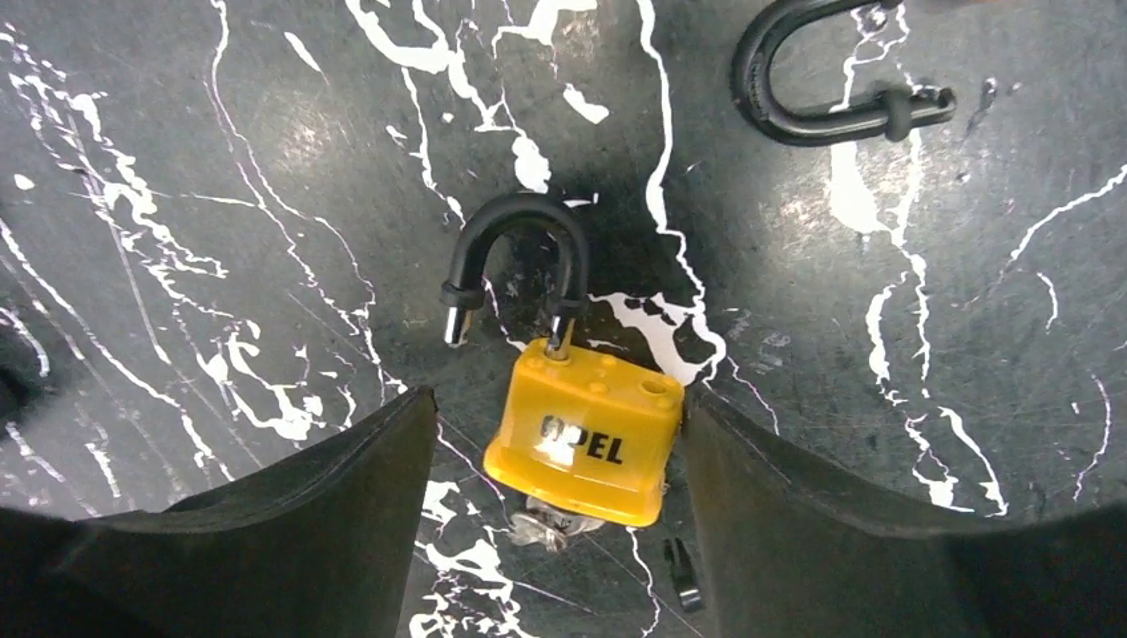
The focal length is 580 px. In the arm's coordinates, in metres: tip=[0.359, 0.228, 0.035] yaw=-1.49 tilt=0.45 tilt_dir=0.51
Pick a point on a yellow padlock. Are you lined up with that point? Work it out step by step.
Yellow padlock: at (586, 433)
Where the gripper would land: (534, 393)
Offset right in the picture: about 0.015 m
Offset up in the picture: about -0.005 m
Picture right, in the arm's axes = (cos(yaw), sin(yaw)) = (cos(-1.49), sin(-1.49)) = (0.081, -0.997)
Picture up, in the arm's axes = (-sin(yaw), cos(yaw)) = (0.997, 0.081)
Move = offset right * picture right + offset up * picture up = 0.015 * (0.081, -0.997) + (-0.005) * (0.997, 0.081) = (-0.004, -0.015) m
Target = tip + move = (0.359, 0.228) + (-0.004, -0.015) = (0.355, 0.213) m
Length of the move = sqrt((-0.004)^2 + (-0.015)^2) = 0.016 m
Lined up (within 0.02 m)? 0.016 < 0.02, so yes
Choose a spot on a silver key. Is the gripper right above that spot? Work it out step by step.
Silver key: at (550, 524)
Where the gripper would land: (534, 393)
Offset right in the picture: about 0.003 m
Offset up in the picture: about -0.049 m
Picture right, in the arm's axes = (cos(yaw), sin(yaw)) = (cos(-1.49), sin(-1.49)) = (0.081, -0.997)
Picture up, in the arm's axes = (-sin(yaw), cos(yaw)) = (0.997, 0.081)
Move = offset right * picture right + offset up * picture up = 0.003 * (0.081, -0.997) + (-0.049) * (0.997, 0.081) = (-0.049, -0.007) m
Target = tip + move = (0.359, 0.228) + (-0.049, -0.007) = (0.310, 0.221) m
Length of the move = sqrt((-0.049)^2 + (-0.007)^2) = 0.049 m
Lined up (within 0.02 m)? 0.049 >= 0.02, so no
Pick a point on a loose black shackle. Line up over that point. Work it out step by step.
Loose black shackle: at (827, 128)
Where the gripper would land: (534, 393)
Offset right in the picture: about 0.062 m
Offset up in the picture: about 0.065 m
Picture right, in the arm's axes = (cos(yaw), sin(yaw)) = (cos(-1.49), sin(-1.49)) = (0.081, -0.997)
Picture up, in the arm's axes = (-sin(yaw), cos(yaw)) = (0.997, 0.081)
Move = offset right * picture right + offset up * picture up = 0.062 * (0.081, -0.997) + 0.065 * (0.997, 0.081) = (0.070, -0.057) m
Target = tip + move = (0.359, 0.228) + (0.070, -0.057) = (0.429, 0.171) m
Length of the move = sqrt(0.070^2 + (-0.057)^2) = 0.090 m
Lined up before the move (within 0.02 m)? 0.090 >= 0.02, so no
